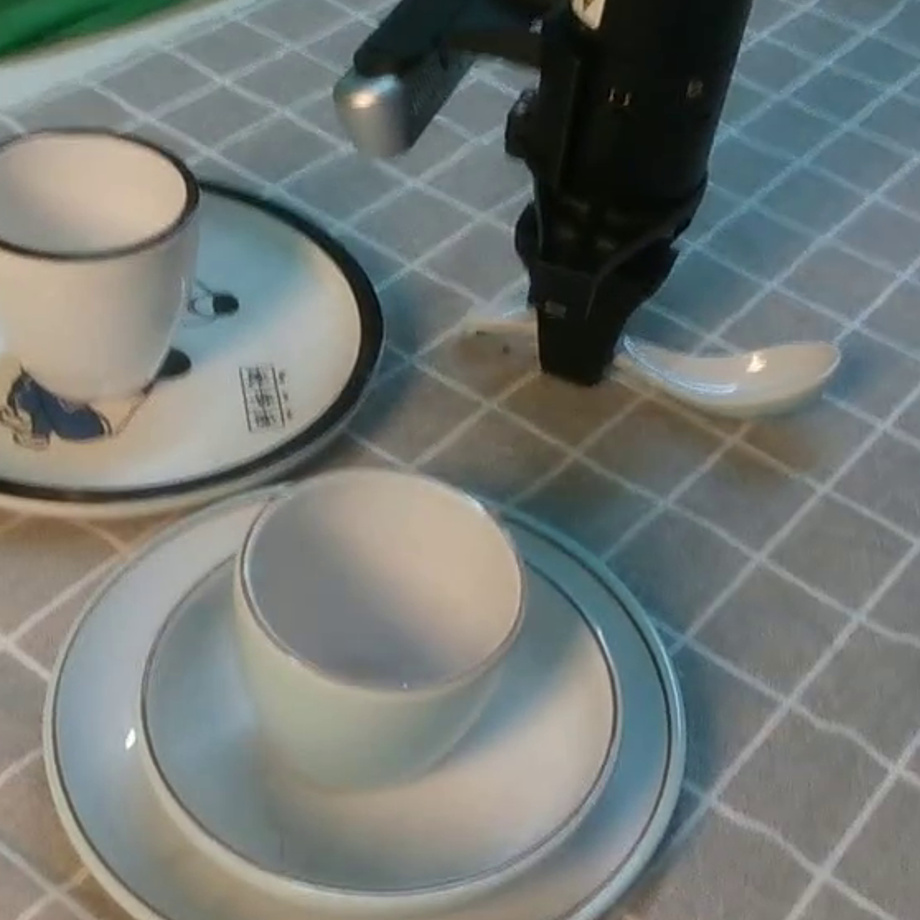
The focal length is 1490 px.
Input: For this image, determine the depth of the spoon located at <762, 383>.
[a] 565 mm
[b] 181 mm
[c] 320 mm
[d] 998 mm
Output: [a]
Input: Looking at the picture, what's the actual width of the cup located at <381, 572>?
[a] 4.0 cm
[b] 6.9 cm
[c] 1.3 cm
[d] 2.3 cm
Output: [b]
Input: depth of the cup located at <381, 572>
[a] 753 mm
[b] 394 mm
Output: [b]
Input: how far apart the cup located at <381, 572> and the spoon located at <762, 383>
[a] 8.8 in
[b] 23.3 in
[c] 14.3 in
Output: [a]
